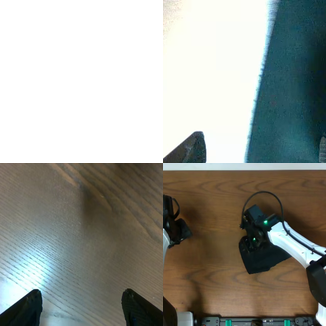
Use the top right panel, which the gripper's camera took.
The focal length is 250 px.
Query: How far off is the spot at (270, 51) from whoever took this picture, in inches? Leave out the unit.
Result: 5.9
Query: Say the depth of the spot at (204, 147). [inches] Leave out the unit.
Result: 3.8
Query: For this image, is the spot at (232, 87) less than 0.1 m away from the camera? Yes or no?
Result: no
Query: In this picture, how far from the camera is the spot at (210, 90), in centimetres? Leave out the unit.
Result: 18.3
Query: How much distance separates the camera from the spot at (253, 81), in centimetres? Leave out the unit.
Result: 16.4
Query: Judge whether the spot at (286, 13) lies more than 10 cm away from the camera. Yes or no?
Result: yes
